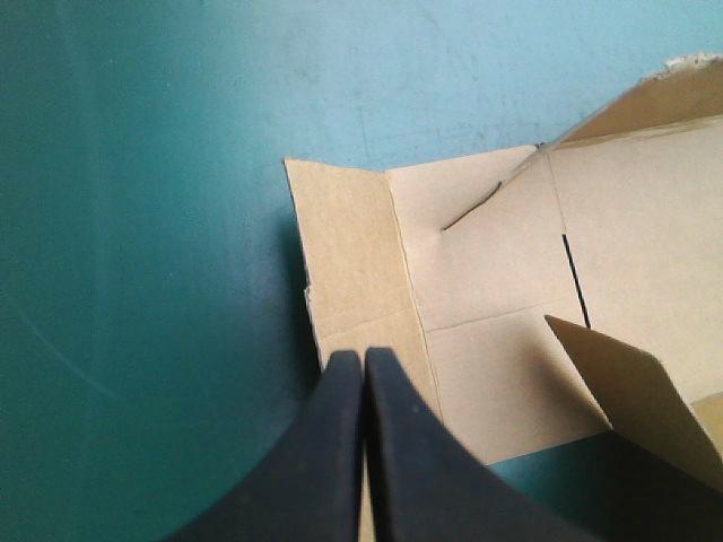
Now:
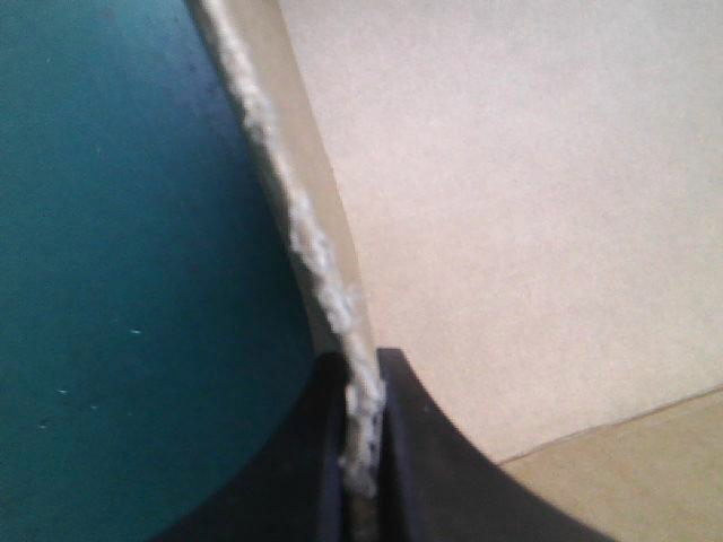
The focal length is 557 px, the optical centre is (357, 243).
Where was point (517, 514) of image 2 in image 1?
on the gripper
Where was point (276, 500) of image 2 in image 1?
on the gripper
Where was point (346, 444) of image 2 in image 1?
on the gripper
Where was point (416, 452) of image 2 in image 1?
on the gripper
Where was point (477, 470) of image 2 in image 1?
on the gripper
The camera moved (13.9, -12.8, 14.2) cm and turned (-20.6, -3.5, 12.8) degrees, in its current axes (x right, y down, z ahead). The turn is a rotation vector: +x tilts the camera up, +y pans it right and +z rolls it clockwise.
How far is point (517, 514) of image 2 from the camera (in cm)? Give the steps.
Same point in image 1: it moves with the camera, so can't triangulate
Estimated depth ≈ 6.2 cm
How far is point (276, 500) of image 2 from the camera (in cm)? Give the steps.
Same point in image 1: it moves with the camera, so can't triangulate
Estimated depth ≈ 6.7 cm
